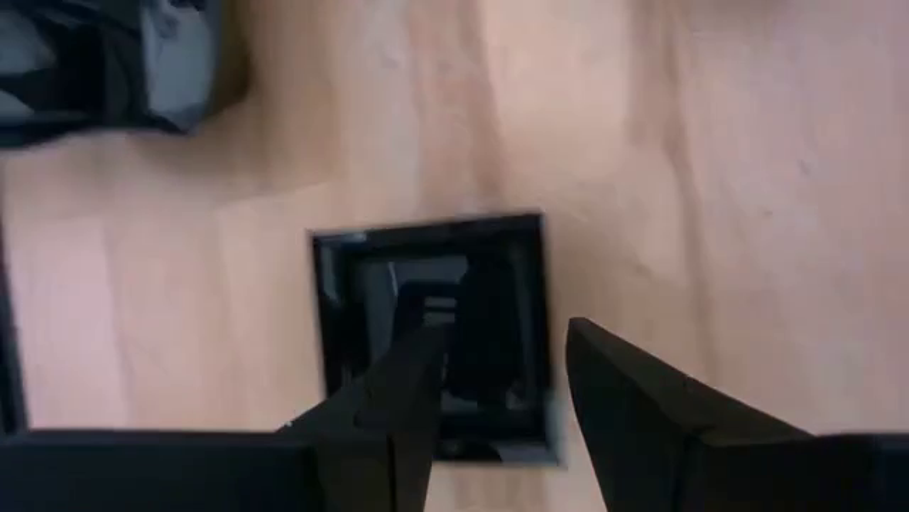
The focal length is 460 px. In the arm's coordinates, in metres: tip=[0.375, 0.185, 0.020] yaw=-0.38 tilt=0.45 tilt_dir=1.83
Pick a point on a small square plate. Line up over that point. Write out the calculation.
Small square plate: at (490, 334)
Going straight down, the gripper lands at: (509, 328)
Error right in the picture: about -0.005 m
Error up in the picture: about -0.002 m
Picture right, in the arm's axes = (cos(yaw), sin(yaw)) = (cos(-0.38), sin(-0.38)) = (0.929, -0.371)
Picture up, in the arm's axes = (-sin(yaw), cos(yaw)) = (0.371, 0.929)
Move = error right * picture right + error up * picture up = -0.005 * (0.929, -0.371) + (-0.002) * (0.371, 0.929) = (-0.005, 0.000) m
New position = tip + move = (0.375, 0.185) + (-0.005, 0.000) = (0.370, 0.185) m
Distance to move = sqrt((-0.005)^2 + 0.000^2) = 0.005 m
Lined up before the move (within 0.02 m)? 0.005 < 0.02, so yes
